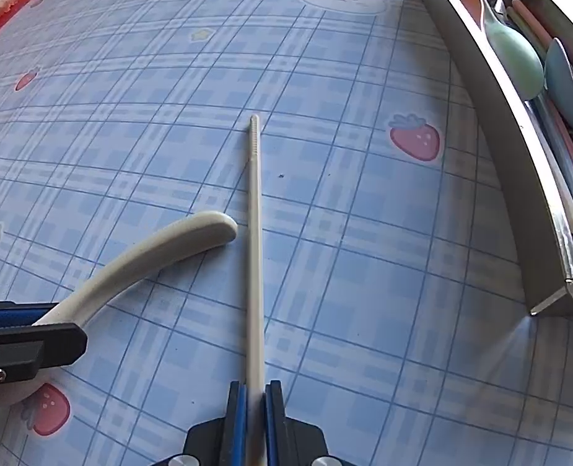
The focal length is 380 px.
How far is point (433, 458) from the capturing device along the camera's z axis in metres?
0.108

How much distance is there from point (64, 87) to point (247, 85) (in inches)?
6.13

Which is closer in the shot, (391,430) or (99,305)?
(391,430)

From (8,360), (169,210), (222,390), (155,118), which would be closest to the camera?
(8,360)

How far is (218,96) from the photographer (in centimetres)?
20.4

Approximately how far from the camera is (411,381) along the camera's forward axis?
0.122 meters

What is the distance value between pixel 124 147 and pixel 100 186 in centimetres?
2.7

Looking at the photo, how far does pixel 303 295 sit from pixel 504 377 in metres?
0.084

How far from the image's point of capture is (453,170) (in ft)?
0.534

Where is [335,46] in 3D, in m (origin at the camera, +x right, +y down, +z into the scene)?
(0.032, -0.117, 0.216)

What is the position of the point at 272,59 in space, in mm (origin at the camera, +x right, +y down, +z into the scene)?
(-6, -106, 216)

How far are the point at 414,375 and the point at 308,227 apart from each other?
2.82 inches

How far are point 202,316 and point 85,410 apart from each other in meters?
0.065

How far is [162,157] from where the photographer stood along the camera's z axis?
188 mm

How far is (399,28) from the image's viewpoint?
0.222 metres

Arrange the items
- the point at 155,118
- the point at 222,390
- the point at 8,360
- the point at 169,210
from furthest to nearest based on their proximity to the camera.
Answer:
the point at 155,118
the point at 169,210
the point at 222,390
the point at 8,360

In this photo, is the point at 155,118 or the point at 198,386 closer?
the point at 198,386

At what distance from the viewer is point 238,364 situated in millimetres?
133

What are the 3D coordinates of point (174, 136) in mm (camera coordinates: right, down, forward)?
(-58, -53, 194)

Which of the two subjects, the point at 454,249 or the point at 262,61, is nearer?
the point at 454,249

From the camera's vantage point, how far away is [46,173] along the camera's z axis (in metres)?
0.200

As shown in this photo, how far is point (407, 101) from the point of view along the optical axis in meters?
0.186

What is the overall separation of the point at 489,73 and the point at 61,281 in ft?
0.724
